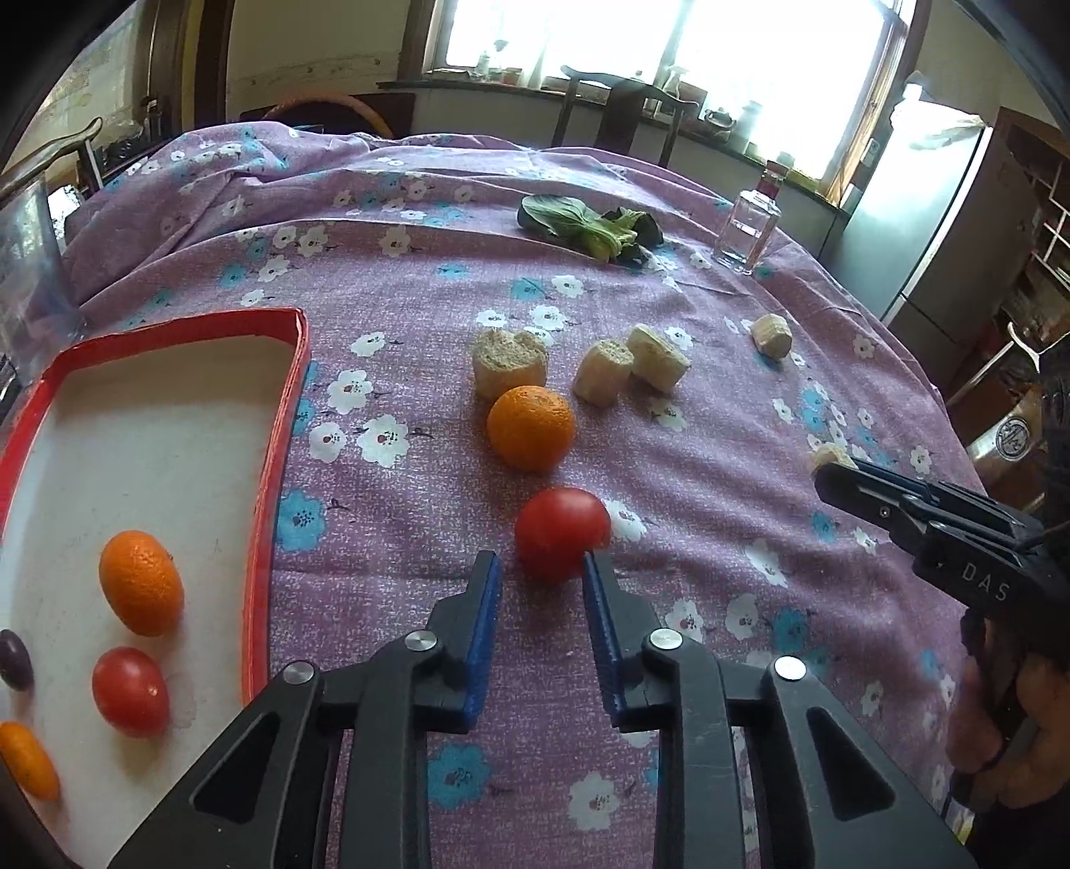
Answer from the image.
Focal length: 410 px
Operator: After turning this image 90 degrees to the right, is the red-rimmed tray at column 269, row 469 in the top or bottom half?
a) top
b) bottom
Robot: a
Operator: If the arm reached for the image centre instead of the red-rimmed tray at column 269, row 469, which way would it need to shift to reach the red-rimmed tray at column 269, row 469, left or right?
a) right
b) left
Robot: b
